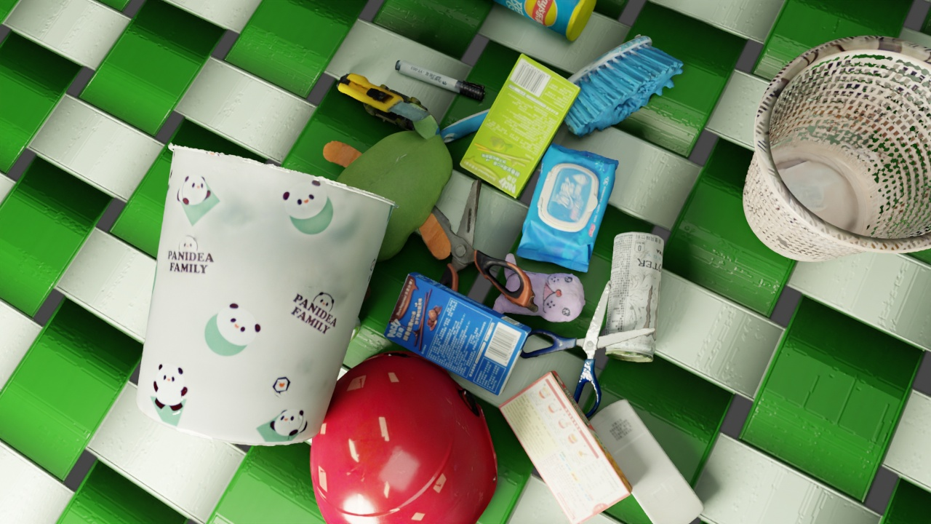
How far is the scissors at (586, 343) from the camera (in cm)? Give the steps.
Edges: (608, 281), (538, 355)
True size parallel to the image plane ≈ 11.7 cm
Size in pixels = √((608 - 538)² + (355 - 281)²) = 102 px
Focal length ≈ 670 px
Depth = focal length × true size / size in pixels = 670 × 11.7 / 102 = 76.9 cm
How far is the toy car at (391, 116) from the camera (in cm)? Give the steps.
Edges: (364, 106), (413, 128)
True size parallel to the image plane ≈ 7.2 cm
Size in pixels = √((413 - 364)² + (128 - 106)²) = 54 px
Depth = focal length × true size / size in pixels = 670 × 7.2 / 54 = 89.3 cm
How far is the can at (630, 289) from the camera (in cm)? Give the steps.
Edges: (638, 232), (627, 361)
True size parallel to the image plane ≈ 15.3 cm
Size in pixels = √((638 - 627)² + (361 - 232)²) = 129 px
Depth = focal length × true size / size in pixels = 670 × 15.3 / 129 = 79.5 cm
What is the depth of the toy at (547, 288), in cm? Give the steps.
Edges: (496, 299), (585, 303)
True size parallel to the image plane ≈ 10.7 cm
Size in pixels = √((585 - 496)² + (303 - 299)²) = 89 px
Depth = focal length × true size / size in pixels = 670 × 10.7 / 89 = 80.6 cm
